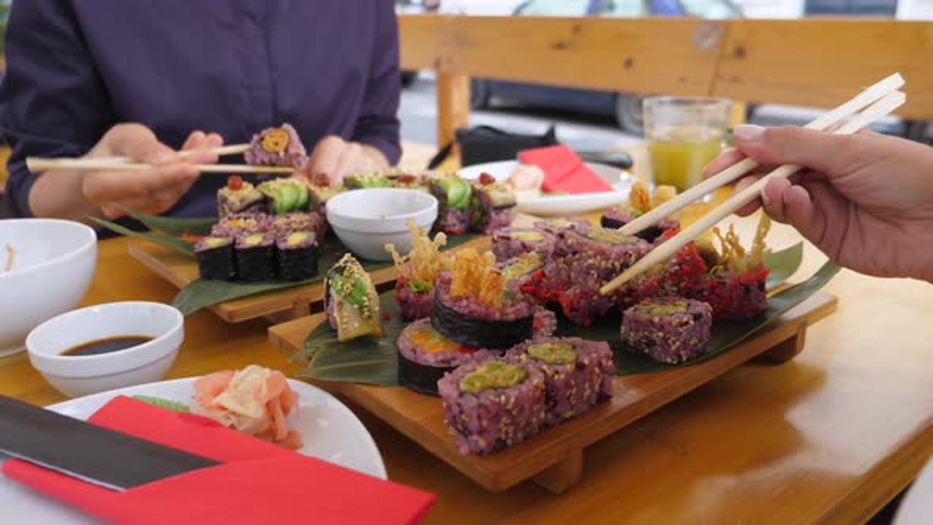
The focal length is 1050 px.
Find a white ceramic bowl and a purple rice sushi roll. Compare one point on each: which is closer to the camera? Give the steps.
White ceramic bowl: at (108, 362), depth ≈ 58.6 cm
Purple rice sushi roll: at (492, 404), depth ≈ 50.8 cm
Comparison: 50.8 < 58.6
Closer to the camera: purple rice sushi roll
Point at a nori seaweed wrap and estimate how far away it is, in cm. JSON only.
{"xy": [430, 356], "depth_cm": 56.9}
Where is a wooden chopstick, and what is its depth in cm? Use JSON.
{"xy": [745, 196], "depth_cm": 63.3}
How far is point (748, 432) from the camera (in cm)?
58.3
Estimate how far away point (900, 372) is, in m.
0.643
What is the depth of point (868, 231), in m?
0.674
